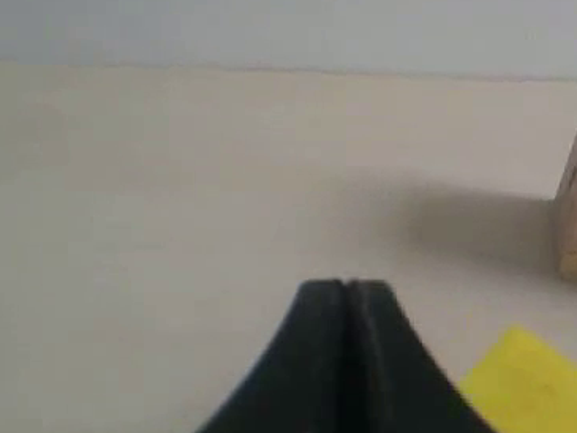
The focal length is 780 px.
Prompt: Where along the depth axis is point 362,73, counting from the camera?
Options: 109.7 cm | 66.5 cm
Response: 66.5 cm

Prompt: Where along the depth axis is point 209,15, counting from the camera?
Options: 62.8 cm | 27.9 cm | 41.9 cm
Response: 62.8 cm

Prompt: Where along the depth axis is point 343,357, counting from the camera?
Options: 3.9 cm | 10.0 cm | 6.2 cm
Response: 10.0 cm

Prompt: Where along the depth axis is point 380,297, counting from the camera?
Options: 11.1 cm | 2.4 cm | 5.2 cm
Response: 11.1 cm

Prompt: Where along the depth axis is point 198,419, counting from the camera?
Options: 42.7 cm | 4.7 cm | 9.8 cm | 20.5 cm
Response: 42.7 cm

